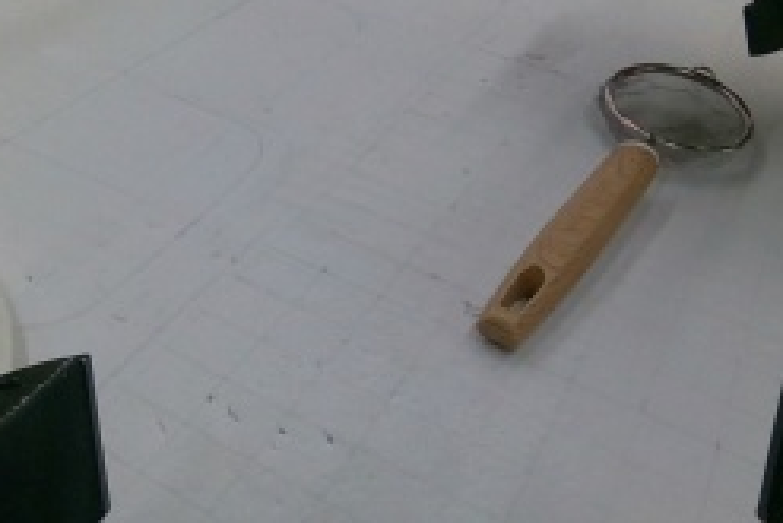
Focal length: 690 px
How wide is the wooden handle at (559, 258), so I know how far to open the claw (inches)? Approx. 0.8 inches.
